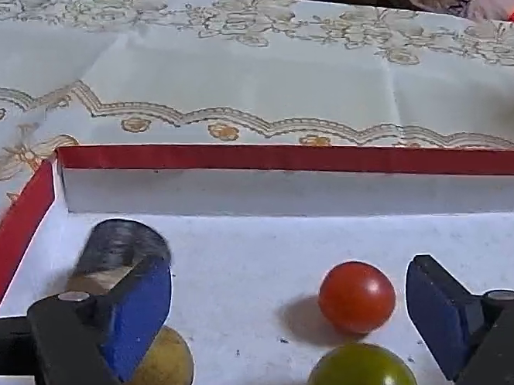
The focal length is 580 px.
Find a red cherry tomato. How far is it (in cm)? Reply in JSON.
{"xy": [357, 298], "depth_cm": 20.1}
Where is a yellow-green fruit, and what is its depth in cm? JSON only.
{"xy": [159, 383], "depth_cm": 16.1}
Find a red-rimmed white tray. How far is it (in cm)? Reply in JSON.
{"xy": [254, 226], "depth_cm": 25.8}
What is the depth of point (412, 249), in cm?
25.2
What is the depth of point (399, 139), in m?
0.35
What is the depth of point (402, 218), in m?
0.27
